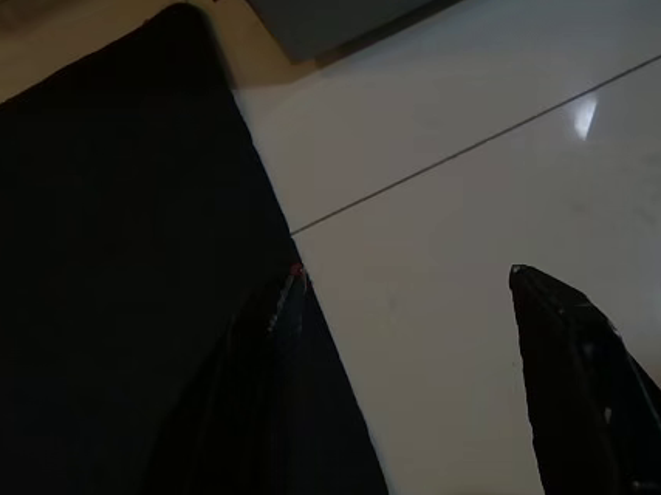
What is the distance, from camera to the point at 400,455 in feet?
1.75

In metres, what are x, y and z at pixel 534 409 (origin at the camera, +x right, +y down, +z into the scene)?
(0.032, 0.026, 0.099)

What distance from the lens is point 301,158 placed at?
636 millimetres

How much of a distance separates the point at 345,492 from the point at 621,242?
0.32m

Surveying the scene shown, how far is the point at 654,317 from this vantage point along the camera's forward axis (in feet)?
1.71

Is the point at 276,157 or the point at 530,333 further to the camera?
the point at 276,157

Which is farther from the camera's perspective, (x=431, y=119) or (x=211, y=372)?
(x=431, y=119)

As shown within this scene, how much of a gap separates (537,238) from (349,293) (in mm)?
181

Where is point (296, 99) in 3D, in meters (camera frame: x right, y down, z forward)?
(-0.036, -0.155, 0.650)

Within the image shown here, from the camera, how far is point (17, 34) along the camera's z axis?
0.77m

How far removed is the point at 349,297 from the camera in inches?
23.22

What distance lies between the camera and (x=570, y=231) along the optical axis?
0.56 meters

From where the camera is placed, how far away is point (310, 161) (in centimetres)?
63.2

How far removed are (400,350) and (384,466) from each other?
0.10 meters

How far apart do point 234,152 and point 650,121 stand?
40.9cm

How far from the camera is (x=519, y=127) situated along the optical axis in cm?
58.7

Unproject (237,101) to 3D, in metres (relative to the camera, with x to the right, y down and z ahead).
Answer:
(-0.100, -0.157, 0.667)

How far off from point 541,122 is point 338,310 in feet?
0.86

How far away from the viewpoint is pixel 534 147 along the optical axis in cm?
57.9

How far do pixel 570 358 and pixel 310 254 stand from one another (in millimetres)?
533

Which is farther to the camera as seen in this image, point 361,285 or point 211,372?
point 361,285
